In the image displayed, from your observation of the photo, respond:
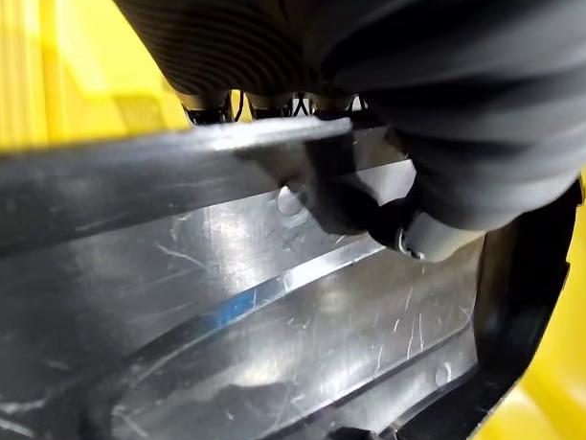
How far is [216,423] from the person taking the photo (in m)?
0.11

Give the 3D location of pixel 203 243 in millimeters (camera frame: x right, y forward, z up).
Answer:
(-27, 91, -7)

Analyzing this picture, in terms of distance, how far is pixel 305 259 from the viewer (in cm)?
11.1

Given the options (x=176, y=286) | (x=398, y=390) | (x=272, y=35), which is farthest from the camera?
(x=398, y=390)

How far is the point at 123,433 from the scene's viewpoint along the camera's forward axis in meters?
0.09

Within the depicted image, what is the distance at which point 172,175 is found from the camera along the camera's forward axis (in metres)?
0.08

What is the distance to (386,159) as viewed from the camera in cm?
11.4

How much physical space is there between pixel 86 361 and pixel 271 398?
68mm

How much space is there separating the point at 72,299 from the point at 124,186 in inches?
1.32

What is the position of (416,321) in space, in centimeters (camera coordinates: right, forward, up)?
(6.5, 15.4, -5.3)

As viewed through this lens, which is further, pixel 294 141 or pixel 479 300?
pixel 479 300

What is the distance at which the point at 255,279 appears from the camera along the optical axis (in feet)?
0.34

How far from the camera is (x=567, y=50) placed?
0.04 meters

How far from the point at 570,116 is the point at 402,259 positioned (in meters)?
0.10

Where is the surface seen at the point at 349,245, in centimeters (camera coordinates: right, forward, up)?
(2.3, 12.0, -1.1)

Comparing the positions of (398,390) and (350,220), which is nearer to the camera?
(350,220)

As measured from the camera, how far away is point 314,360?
124mm

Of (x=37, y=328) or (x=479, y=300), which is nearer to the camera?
(x=37, y=328)

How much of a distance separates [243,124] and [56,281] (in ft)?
0.20

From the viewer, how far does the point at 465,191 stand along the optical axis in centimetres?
7.0

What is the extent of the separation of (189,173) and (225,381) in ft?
0.25

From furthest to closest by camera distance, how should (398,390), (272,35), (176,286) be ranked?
(398,390) → (176,286) → (272,35)
